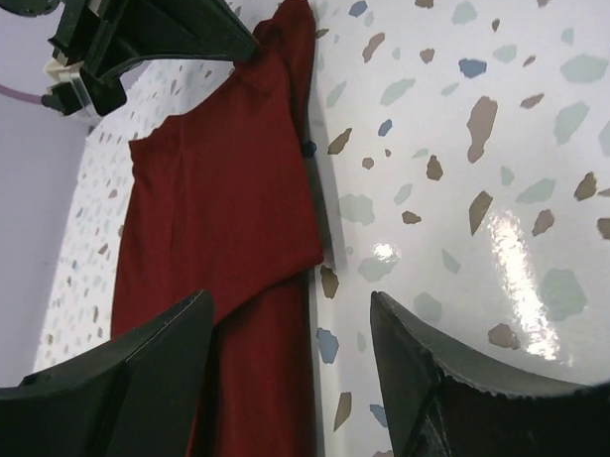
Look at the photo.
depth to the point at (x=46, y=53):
57.3 cm.
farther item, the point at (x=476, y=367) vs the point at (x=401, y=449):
The point at (x=401, y=449).
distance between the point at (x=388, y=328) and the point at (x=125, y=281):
30.1 cm.
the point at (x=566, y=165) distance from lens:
13.9 cm.
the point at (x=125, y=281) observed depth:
35.1 cm.
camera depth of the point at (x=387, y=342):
11.8 cm.
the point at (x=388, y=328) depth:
11.6 cm.
